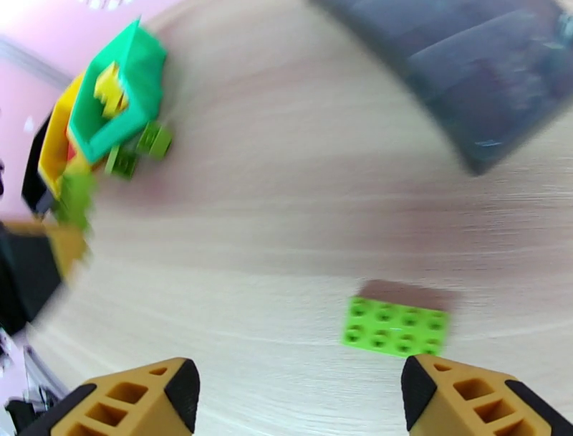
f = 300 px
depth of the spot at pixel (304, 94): 24.5 cm
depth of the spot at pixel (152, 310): 26.4 cm
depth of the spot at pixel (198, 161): 27.5 cm
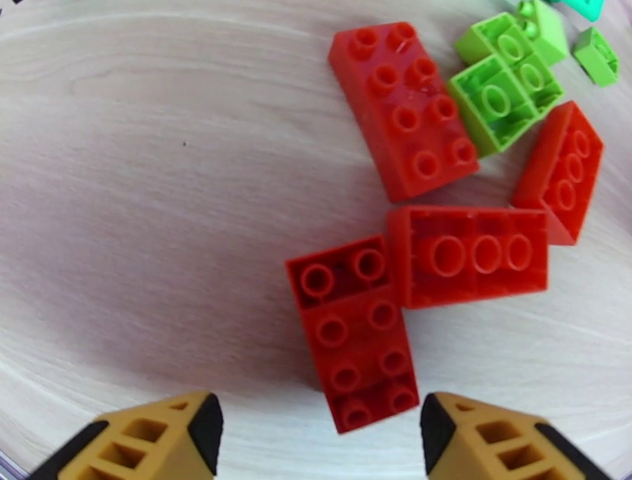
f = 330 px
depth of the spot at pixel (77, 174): 10.4 cm
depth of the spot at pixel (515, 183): 12.8 cm
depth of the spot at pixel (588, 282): 13.7 cm
